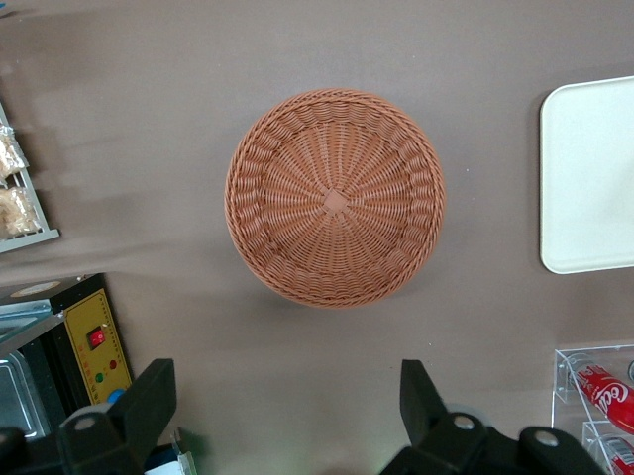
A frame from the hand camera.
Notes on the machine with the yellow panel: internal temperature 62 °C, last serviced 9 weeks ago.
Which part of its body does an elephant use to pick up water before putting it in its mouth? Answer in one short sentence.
An elephant uses its trunk to pick up water.
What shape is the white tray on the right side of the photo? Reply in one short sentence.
It looks rectangular with rounded corners, though part of it is cut off by the photo's edge.
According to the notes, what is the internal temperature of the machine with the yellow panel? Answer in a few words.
62 °C
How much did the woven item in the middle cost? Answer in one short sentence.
I can't tell its price from the photo.
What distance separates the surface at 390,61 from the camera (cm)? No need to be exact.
~52 cm
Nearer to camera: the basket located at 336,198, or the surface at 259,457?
the basket located at 336,198
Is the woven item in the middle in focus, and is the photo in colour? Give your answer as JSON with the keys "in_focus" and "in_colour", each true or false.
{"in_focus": true, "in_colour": true}
